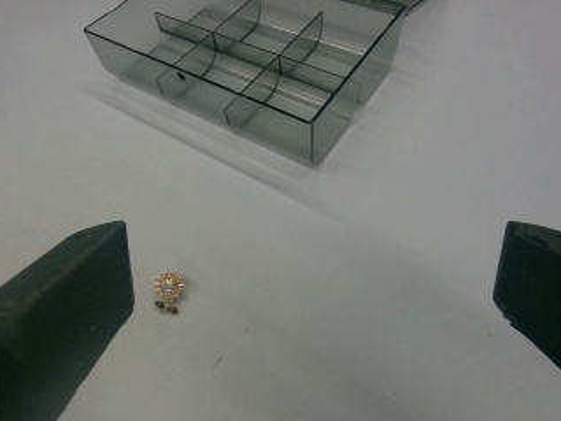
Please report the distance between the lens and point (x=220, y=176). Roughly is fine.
about 24 centimeters
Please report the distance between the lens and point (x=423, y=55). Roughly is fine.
about 29 centimeters
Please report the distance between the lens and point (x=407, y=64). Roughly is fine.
about 28 centimeters
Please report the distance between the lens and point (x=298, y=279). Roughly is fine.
about 20 centimeters
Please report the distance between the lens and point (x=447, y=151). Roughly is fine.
about 24 centimeters
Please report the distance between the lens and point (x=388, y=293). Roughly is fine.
about 19 centimeters
